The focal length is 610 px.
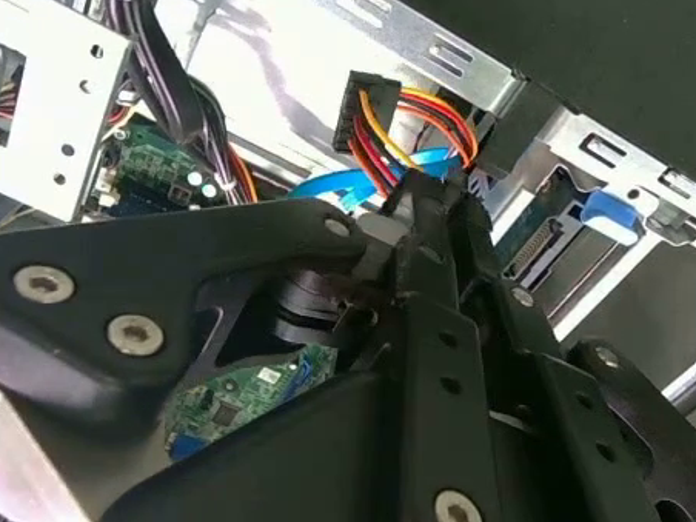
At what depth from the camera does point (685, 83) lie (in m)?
0.13

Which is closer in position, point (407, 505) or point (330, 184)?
point (407, 505)

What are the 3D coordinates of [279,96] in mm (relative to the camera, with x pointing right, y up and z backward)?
(-36, 87, -326)

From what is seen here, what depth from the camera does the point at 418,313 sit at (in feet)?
0.30

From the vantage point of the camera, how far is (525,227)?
0.19 meters

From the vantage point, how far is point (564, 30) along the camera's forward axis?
0.13 metres

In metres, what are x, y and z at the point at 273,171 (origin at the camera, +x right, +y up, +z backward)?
(-0.042, 0.051, -0.352)

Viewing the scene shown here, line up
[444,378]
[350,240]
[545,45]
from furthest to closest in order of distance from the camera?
1. [545,45]
2. [350,240]
3. [444,378]

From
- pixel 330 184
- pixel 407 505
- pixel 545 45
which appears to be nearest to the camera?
pixel 407 505

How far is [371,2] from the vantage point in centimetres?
13.3

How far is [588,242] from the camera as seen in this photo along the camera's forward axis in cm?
18.3

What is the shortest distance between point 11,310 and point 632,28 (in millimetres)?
127

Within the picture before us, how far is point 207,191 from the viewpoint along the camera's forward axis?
1.095 ft

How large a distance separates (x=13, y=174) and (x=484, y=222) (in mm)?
129

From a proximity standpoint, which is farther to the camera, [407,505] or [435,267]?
[435,267]

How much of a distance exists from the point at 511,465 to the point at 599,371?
0.04 m

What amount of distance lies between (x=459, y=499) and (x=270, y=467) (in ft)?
0.07

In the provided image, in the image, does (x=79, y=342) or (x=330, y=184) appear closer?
(x=79, y=342)

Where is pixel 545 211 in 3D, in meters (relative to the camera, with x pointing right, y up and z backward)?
(0.061, 0.015, -0.185)

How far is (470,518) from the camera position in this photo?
6.3cm

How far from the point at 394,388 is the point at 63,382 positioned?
1.53 inches

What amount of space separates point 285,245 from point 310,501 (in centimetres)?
4.5

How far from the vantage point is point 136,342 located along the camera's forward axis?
0.235 feet
